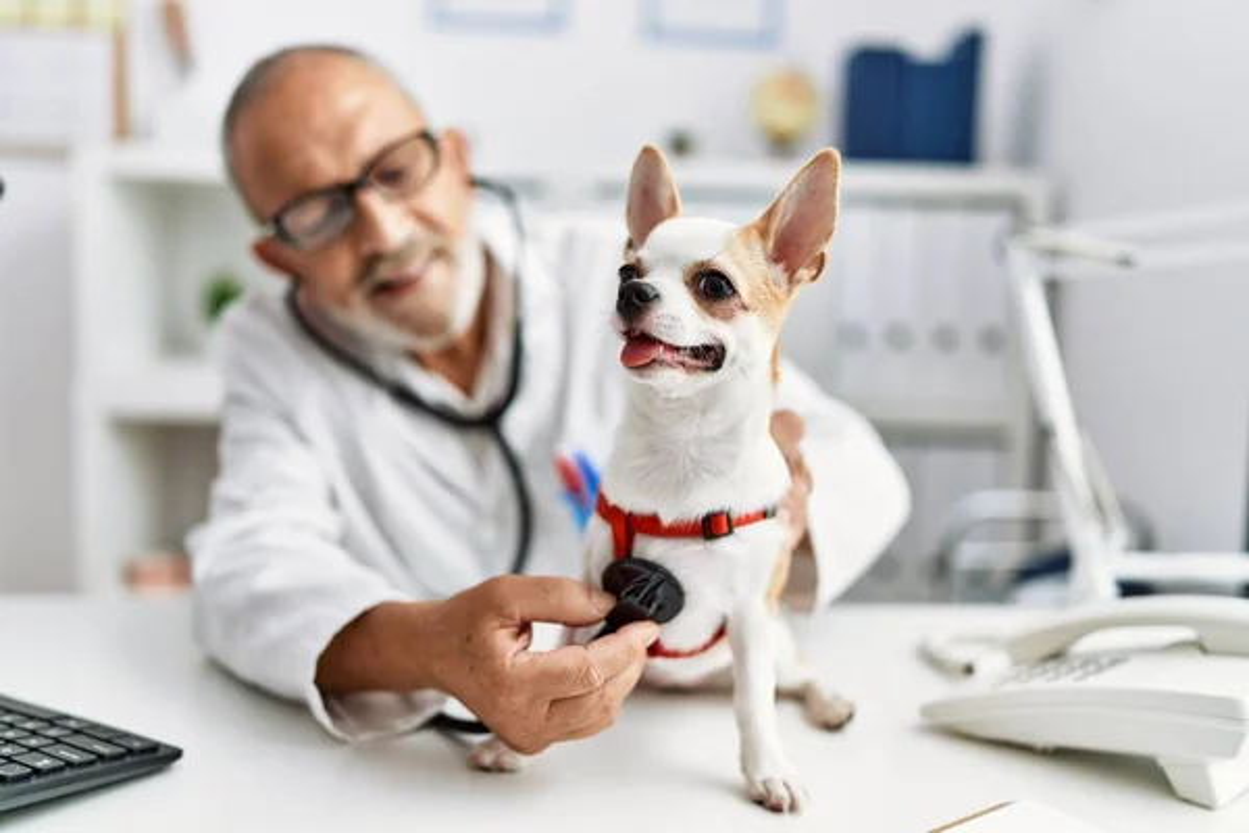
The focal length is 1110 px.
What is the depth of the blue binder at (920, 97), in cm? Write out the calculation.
Endpoints: (843, 94), (978, 94)
Physical span ≈ 29.7 cm
Span in the image = 978 − 843 = 135 px
Distance = focal length × physical span / span in the image = 1110 × 29.7 / 135 = 244.2 cm
